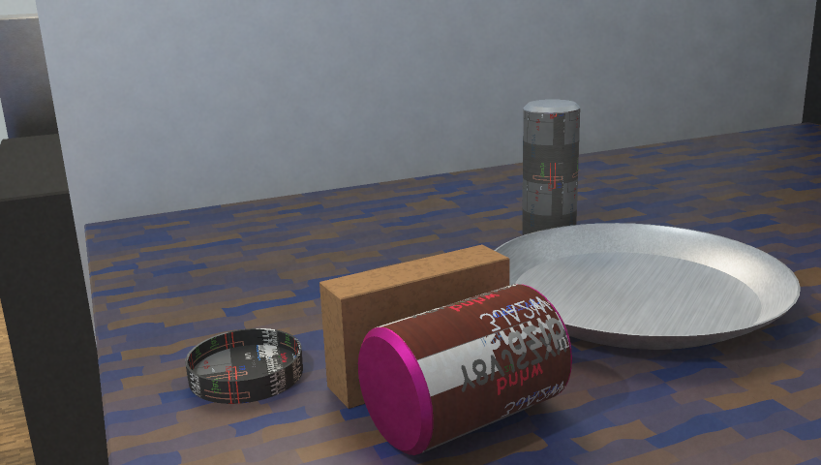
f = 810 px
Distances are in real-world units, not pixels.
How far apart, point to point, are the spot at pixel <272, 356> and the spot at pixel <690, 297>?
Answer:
330 mm
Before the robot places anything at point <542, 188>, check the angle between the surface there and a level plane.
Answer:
90°
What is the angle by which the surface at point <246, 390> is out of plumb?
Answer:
1°
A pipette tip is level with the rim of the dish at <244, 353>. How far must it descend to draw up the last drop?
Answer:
12 mm
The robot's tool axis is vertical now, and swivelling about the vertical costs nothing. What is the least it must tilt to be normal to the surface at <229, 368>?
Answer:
0°
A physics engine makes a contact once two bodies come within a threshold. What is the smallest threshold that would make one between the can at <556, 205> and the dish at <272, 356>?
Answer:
300 mm
